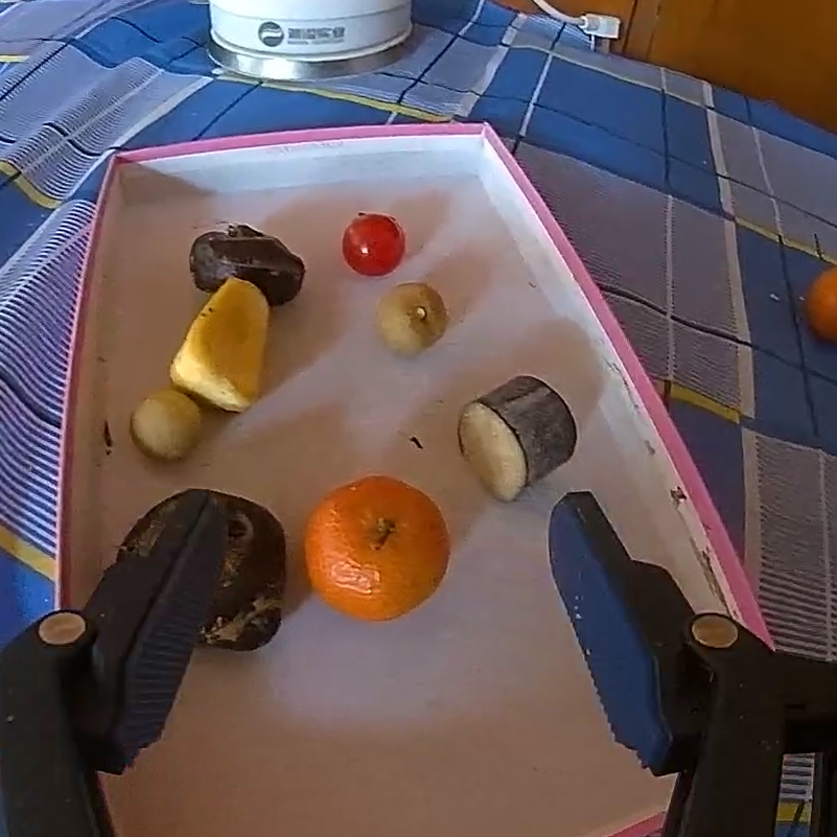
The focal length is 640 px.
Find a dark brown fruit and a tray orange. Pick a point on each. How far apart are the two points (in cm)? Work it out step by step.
Dark brown fruit: at (246, 576), depth ≈ 15.6 cm
Tray orange: at (376, 550), depth ≈ 15.2 cm
Difference in the image plane ≈ 3.5 cm
Depth difference = 15.6 − 15.2 = 0.4 cm
Distance = √(difference in the image plane² + depth difference²) = √(3.5² + 0.4²) = 3.5 cm
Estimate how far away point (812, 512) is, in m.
0.205
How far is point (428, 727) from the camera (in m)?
0.152
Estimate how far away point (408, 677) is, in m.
0.161
